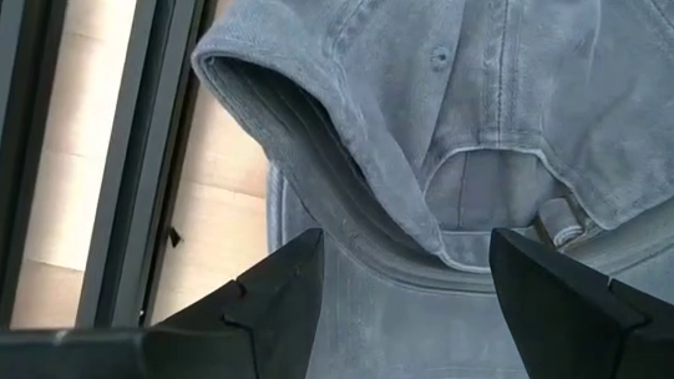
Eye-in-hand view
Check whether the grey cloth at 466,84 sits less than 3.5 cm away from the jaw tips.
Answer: no
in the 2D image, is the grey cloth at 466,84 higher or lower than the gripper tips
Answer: higher
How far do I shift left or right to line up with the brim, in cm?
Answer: 0.6 right
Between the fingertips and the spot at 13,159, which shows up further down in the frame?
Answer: the fingertips
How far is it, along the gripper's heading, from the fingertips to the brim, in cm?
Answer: 2.9
